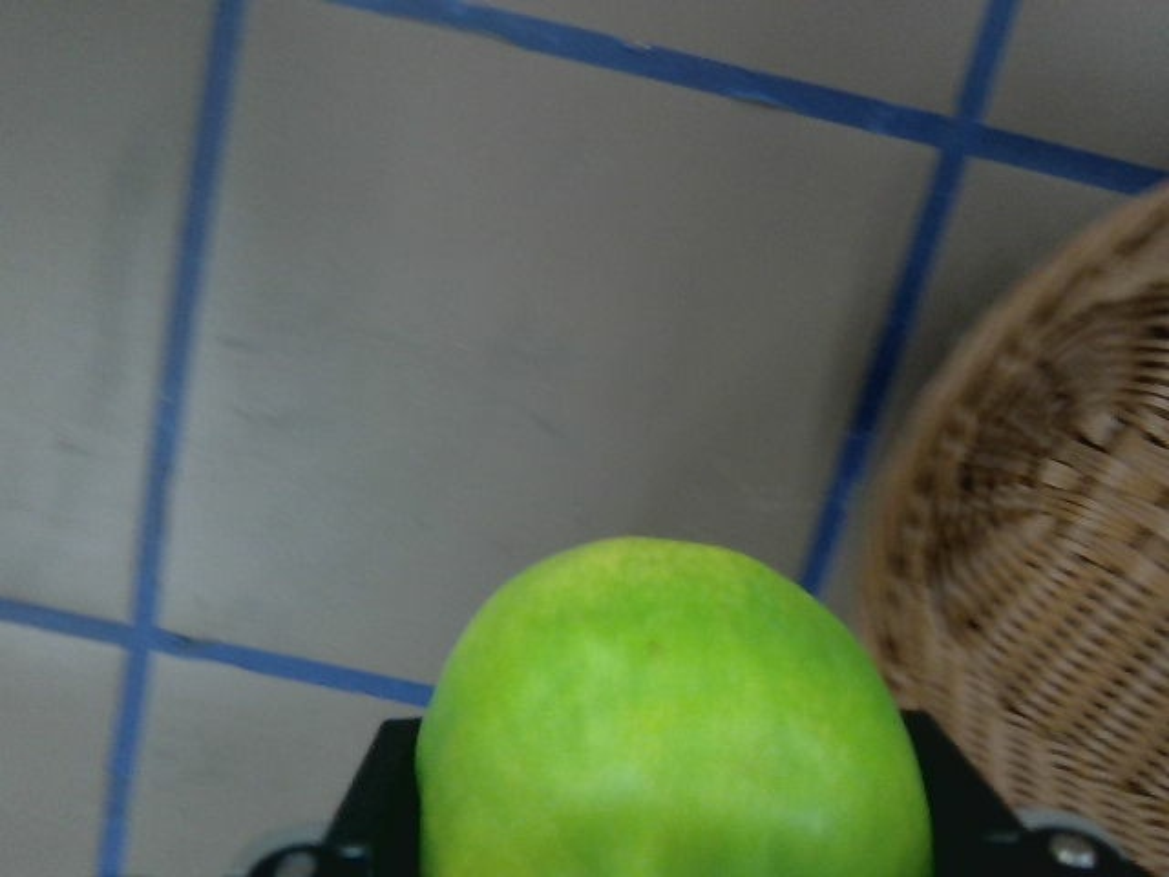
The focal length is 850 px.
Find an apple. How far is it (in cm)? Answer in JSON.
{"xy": [651, 711], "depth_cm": 14.4}
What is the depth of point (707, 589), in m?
0.17
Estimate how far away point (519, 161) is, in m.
0.27
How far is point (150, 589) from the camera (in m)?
0.31
